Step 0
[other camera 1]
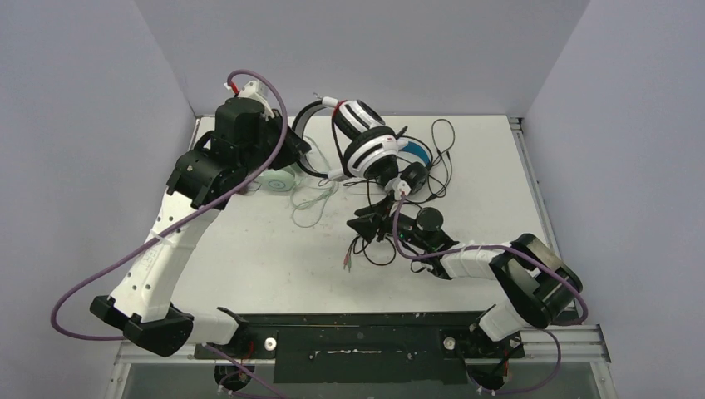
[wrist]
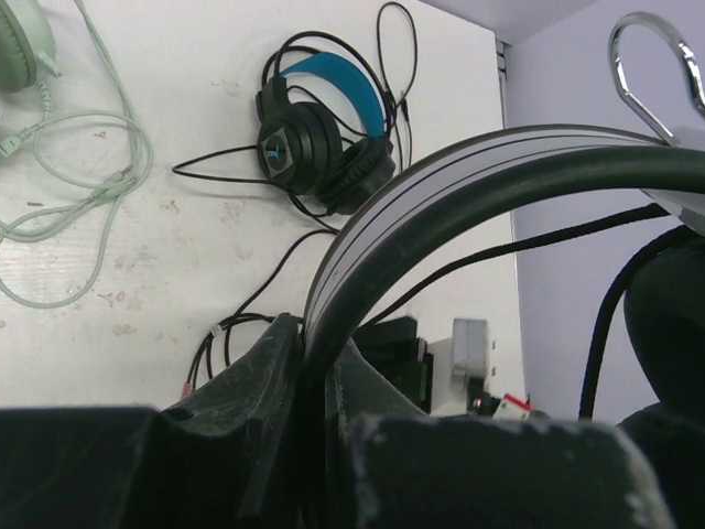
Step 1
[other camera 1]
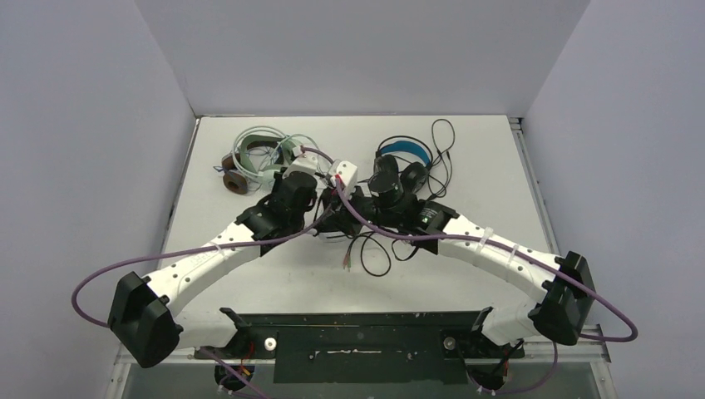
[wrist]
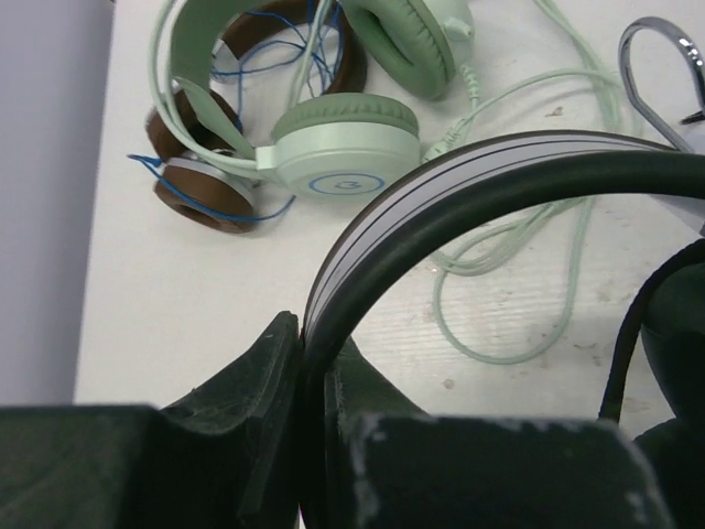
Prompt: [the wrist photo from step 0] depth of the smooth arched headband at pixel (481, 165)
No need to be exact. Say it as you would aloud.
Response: Ninety-seven millimetres.

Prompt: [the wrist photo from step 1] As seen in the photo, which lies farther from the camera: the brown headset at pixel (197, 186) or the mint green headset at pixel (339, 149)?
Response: The brown headset.

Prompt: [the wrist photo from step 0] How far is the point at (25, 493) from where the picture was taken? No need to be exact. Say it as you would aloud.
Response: Thirty millimetres.

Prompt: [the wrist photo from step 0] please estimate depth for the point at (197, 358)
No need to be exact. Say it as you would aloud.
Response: Four hundred ninety-four millimetres.

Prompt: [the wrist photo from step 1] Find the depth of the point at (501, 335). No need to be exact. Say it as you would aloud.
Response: Three hundred fifteen millimetres.

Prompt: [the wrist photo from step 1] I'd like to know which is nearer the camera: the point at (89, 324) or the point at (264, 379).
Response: The point at (264, 379).

